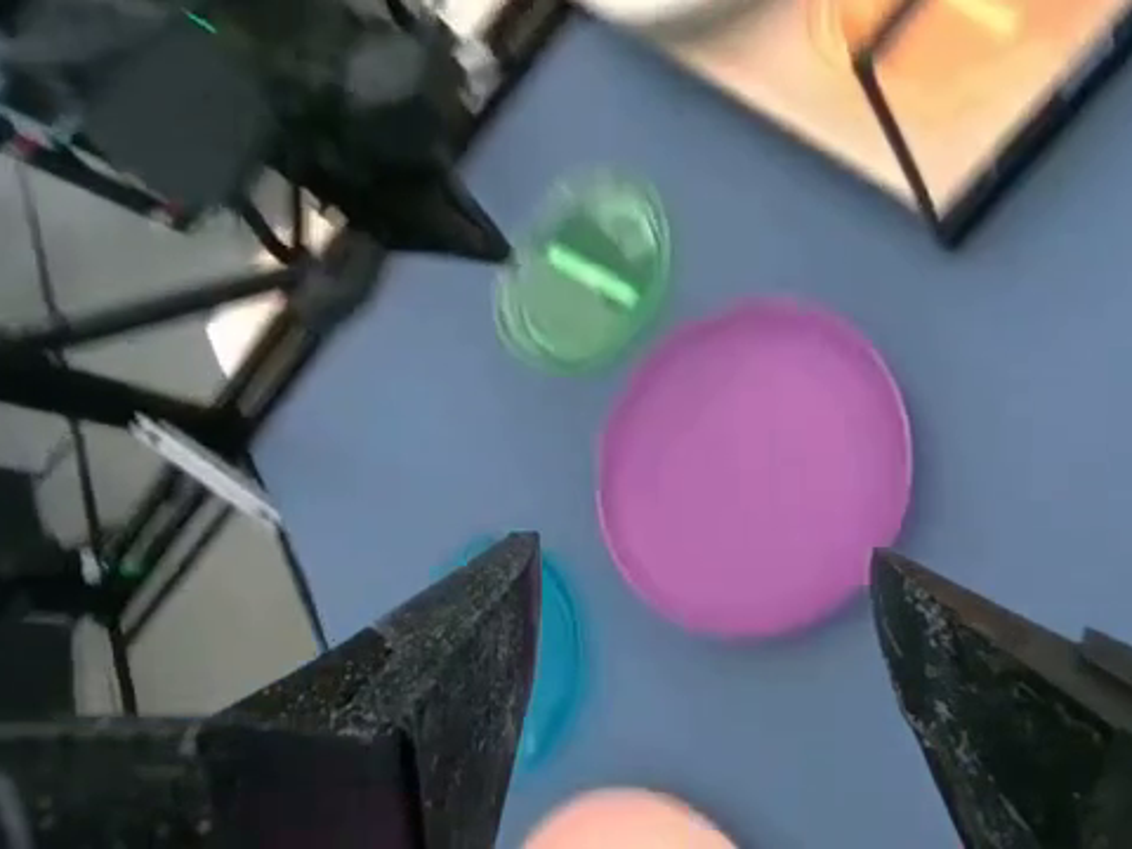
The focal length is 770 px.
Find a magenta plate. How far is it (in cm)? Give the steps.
Pixel: (755, 437)
Edge pixels: (753, 300), (753, 635)
Span in pixels = 635 - 300 = 335 px
True span ≈ 19.6 cm
Depth = focal length · true span / span in pixels = 770 · 19.6 / 335 = 45.1 cm
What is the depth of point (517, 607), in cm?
9.0
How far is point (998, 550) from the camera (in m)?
0.38
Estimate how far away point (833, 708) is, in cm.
40.0
